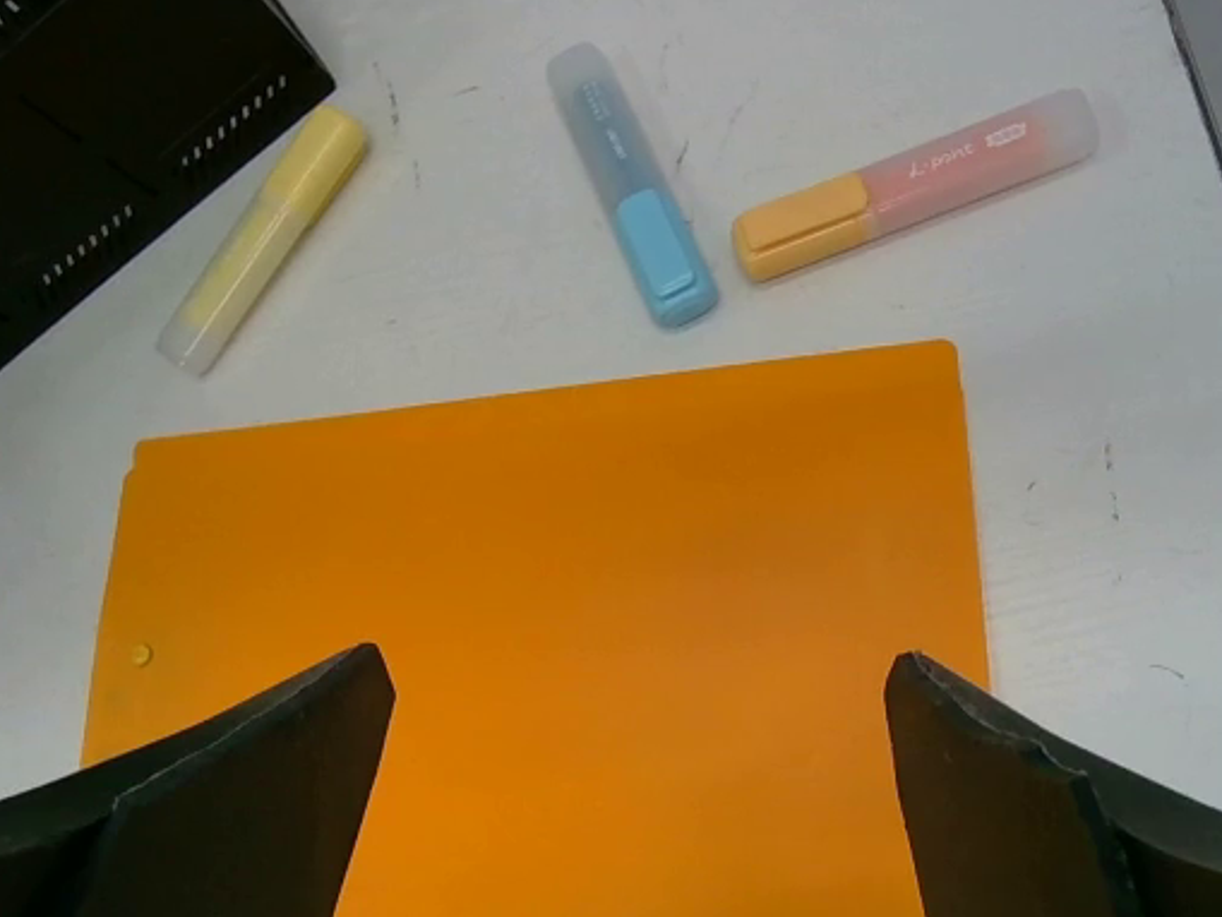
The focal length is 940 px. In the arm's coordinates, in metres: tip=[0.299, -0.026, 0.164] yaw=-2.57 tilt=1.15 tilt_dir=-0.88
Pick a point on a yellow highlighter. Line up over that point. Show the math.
Yellow highlighter: pixel (325, 150)
Where the gripper would land: (776, 738)
Offset right in the picture ≈ -0.164 m
Offset up in the picture ≈ 0.222 m
Picture right, in the arm's axes = (cos(yaw), sin(yaw)) = (cos(-2.57), sin(-2.57)) = (-0.841, -0.541)
Picture up, in the arm's axes = (-sin(yaw), cos(yaw)) = (0.541, -0.841)
Move = offset right · picture right + offset up · picture up = -0.164 · (-0.841, -0.541) + 0.222 · (0.541, -0.841) = (0.258, -0.098) m
Goal = tip + move = (0.299, -0.026) + (0.258, -0.098) = (0.557, -0.124) m
Distance to move = √(0.258² + (-0.098)²) = 0.276 m
Lined up to begin with (within 0.02 m)? 0.276 ≥ 0.02, so no
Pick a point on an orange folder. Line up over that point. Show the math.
Orange folder: pixel (639, 594)
Where the gripper would land: (776, 738)
Offset right in the picture ≈ -0.043 m
Offset up in the picture ≈ 0.046 m
Picture right, in the arm's axes = (cos(yaw), sin(yaw)) = (cos(-2.57), sin(-2.57)) = (-0.841, -0.541)
Picture up, in the arm's axes = (-sin(yaw), cos(yaw)) = (0.541, -0.841)
Move = offset right · picture right + offset up · picture up = -0.043 · (-0.841, -0.541) + 0.046 · (0.541, -0.841) = (0.061, -0.015) m
Goal = tip + move = (0.299, -0.026) + (0.061, -0.015) = (0.360, -0.041) m
Distance to move = √(0.061² + (-0.015)²) = 0.063 m
Lined up to begin with (within 0.02 m)? 0.063 ≥ 0.02, so no
